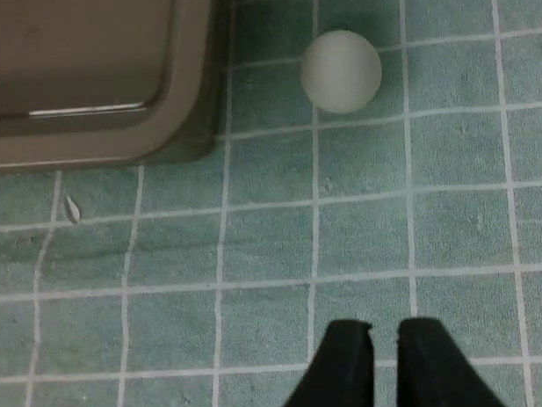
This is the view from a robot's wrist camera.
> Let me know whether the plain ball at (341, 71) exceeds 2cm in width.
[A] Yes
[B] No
[A]
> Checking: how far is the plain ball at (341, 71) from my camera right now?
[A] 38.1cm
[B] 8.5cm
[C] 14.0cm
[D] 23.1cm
[A]
